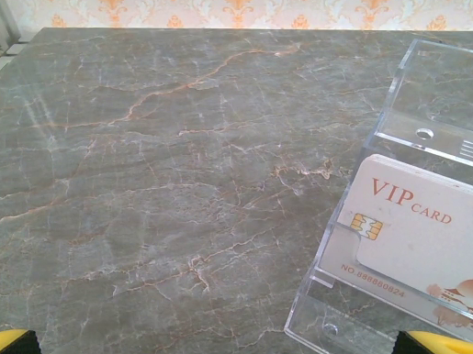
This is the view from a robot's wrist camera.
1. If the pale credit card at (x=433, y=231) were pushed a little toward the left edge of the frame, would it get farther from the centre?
no
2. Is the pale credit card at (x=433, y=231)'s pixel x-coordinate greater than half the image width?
yes
